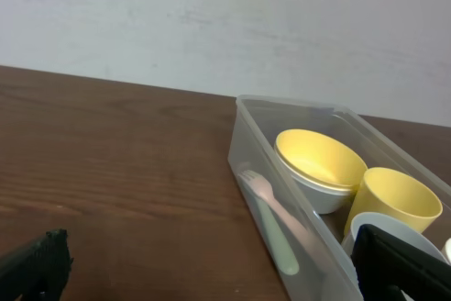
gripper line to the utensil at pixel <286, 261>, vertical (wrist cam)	17.1 cm down
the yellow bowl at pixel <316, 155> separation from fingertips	36.5 cm
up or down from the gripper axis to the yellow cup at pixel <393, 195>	down
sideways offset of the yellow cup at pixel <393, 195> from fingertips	21.0 cm right
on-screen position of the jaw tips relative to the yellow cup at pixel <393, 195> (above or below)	below
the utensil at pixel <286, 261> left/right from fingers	8.2 cm right
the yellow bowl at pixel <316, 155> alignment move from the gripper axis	15.8 cm right; 13.9 cm down
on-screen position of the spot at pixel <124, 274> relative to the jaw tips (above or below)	below
